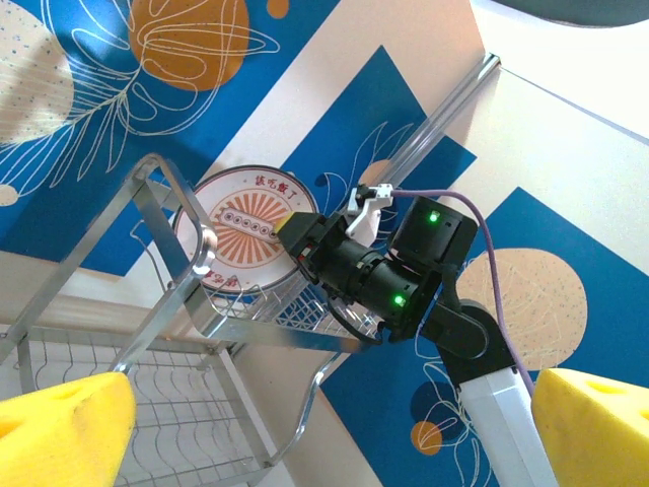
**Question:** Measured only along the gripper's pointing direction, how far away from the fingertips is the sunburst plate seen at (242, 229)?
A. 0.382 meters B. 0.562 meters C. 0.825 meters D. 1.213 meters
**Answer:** A

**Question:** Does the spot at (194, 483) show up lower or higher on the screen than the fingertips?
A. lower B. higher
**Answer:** A

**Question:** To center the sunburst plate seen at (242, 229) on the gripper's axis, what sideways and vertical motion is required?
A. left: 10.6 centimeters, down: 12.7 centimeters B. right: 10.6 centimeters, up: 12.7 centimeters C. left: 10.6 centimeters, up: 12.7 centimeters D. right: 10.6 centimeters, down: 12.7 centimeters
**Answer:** A

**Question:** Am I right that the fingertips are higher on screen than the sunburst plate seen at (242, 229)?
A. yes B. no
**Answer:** B

